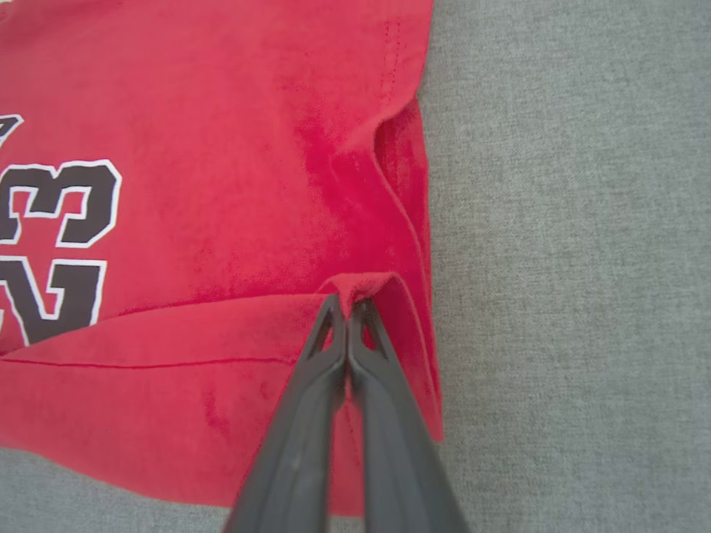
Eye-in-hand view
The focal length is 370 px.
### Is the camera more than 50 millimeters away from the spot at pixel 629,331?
Yes

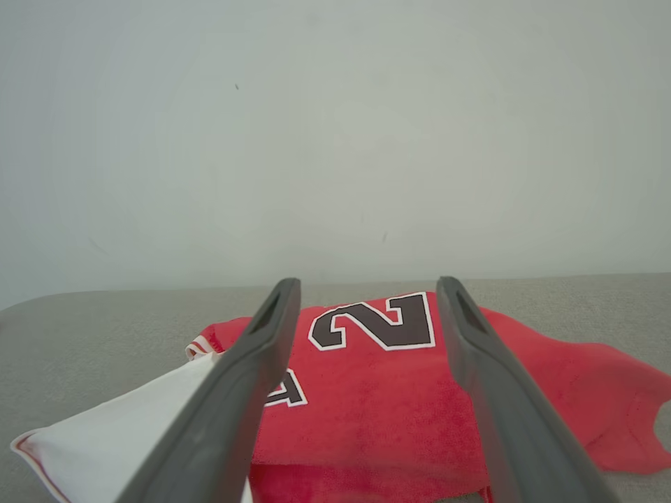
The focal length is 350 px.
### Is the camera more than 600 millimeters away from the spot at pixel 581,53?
No

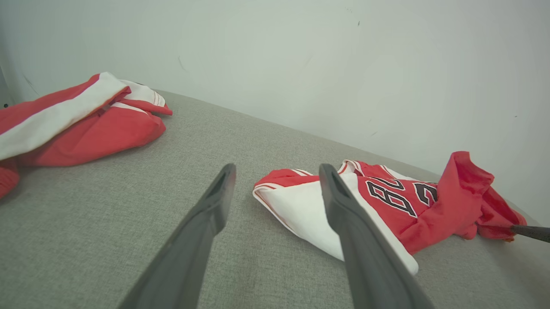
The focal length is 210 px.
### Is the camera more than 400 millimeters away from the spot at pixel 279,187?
No

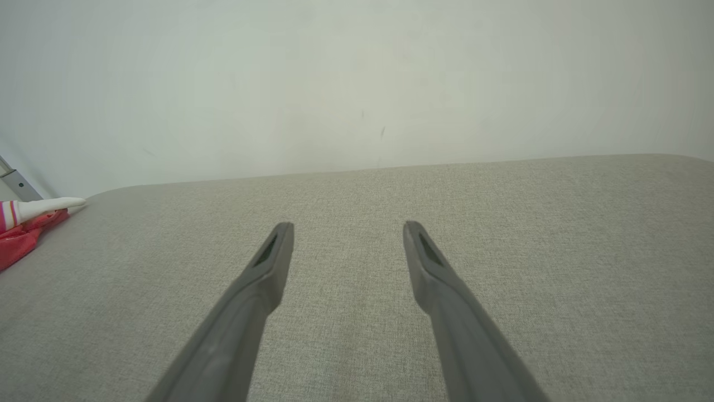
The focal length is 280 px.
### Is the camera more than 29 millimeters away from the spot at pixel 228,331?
Yes

